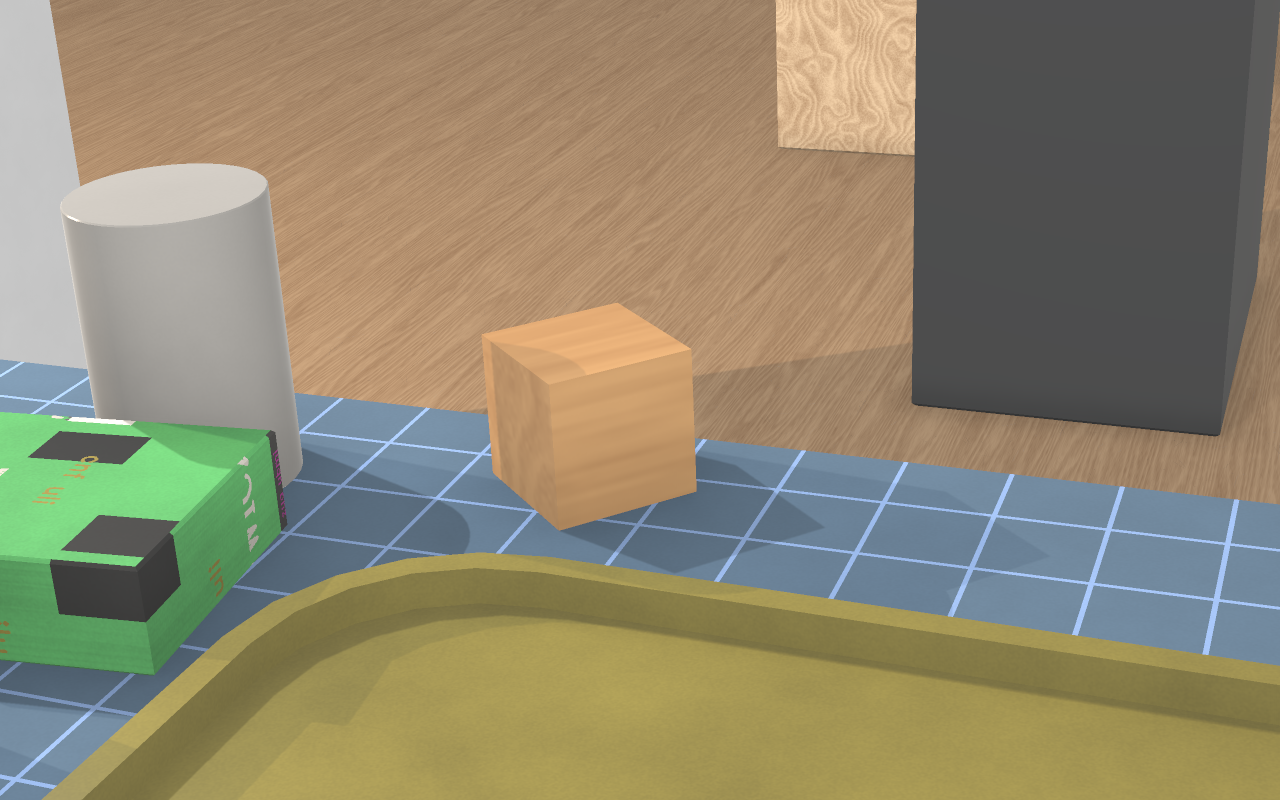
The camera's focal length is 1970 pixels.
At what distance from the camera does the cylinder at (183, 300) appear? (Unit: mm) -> 481
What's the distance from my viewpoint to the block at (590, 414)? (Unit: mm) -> 480
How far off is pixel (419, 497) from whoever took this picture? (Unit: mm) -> 507
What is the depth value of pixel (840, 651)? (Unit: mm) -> 421
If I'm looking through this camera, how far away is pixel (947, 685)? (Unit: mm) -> 408
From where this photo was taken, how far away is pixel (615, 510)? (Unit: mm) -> 493
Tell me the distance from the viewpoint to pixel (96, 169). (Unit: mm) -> 2991
